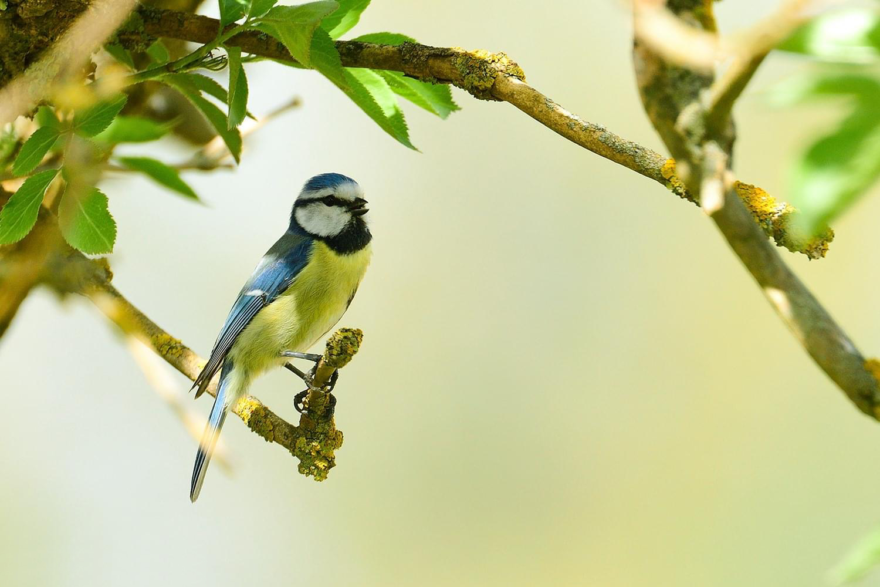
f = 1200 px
Range to the blue tit? Answer in a sentence. The distance between the lens and the blue tit is 42.1 cm.
Tell me how far it is between the blue tit at [290, 297] and pixel [319, 213]. Answer in a sentence. distance from the blue tit at [290, 297] to pixel [319, 213] is roughly 4.9 cm
Which is farther away in this picture, pixel [319, 213] or pixel [96, 240]? Answer in a sentence. Between pixel [319, 213] and pixel [96, 240], the one lying at greater depth is pixel [319, 213].
is pixel [13, 6] behind pixel [270, 275] depth-wise No
